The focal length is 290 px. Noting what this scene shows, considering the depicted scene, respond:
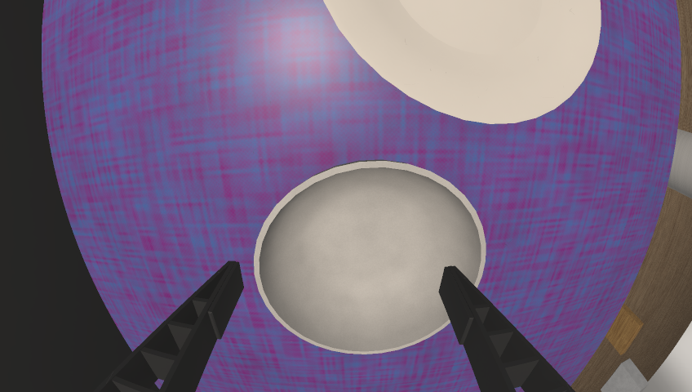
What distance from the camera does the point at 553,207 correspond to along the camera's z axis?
18.2 centimetres

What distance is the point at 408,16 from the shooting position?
0.14 m

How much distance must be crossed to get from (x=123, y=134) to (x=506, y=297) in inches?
12.66

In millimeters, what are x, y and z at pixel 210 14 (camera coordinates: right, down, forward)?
(-79, -106, 135)

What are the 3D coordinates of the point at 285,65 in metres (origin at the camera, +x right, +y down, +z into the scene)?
(-0.034, -0.072, 0.148)

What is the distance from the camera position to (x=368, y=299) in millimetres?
193

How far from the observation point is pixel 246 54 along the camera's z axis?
145 mm

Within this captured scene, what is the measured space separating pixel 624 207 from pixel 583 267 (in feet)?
0.23

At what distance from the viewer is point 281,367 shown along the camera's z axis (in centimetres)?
23.6

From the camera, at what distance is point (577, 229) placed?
19.0 cm

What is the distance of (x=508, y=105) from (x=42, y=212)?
0.61 m

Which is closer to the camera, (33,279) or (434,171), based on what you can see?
(434,171)

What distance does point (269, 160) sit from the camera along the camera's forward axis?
16.7cm

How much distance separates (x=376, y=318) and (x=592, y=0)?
0.862ft

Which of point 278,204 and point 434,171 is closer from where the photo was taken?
point 278,204

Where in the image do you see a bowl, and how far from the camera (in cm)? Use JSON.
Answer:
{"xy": [366, 256], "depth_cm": 18.7}

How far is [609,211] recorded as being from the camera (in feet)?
0.60

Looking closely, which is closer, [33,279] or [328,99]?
[328,99]
